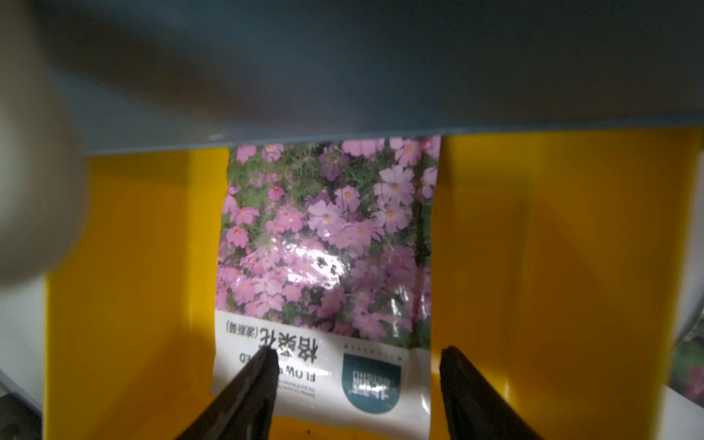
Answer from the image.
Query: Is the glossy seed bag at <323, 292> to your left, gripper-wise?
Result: yes
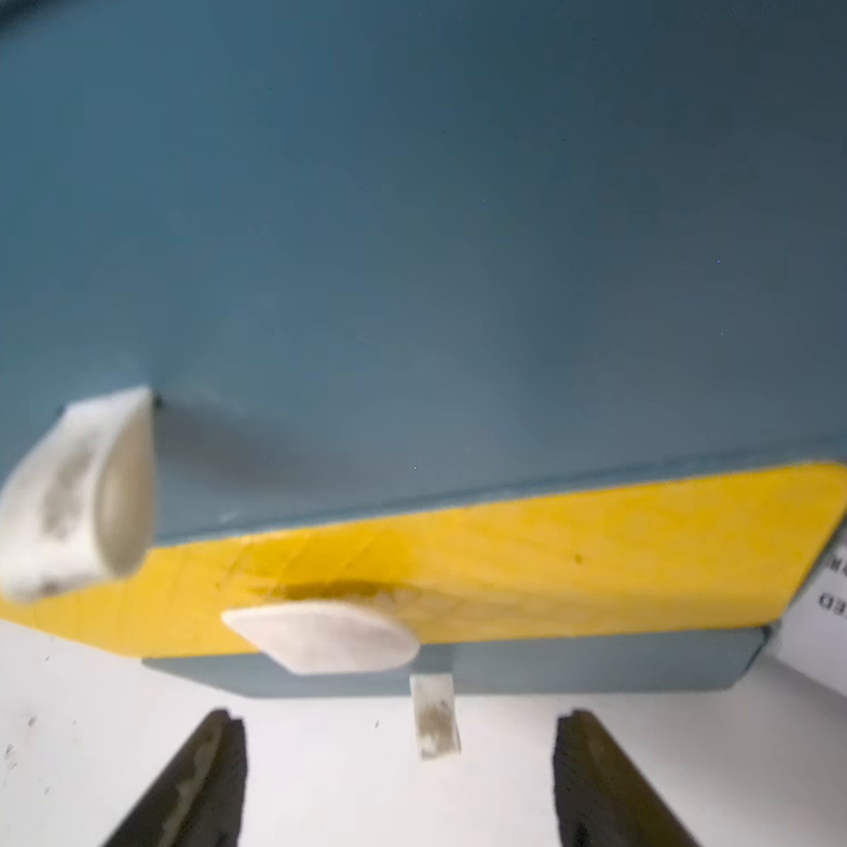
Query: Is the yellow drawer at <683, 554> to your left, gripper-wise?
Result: no
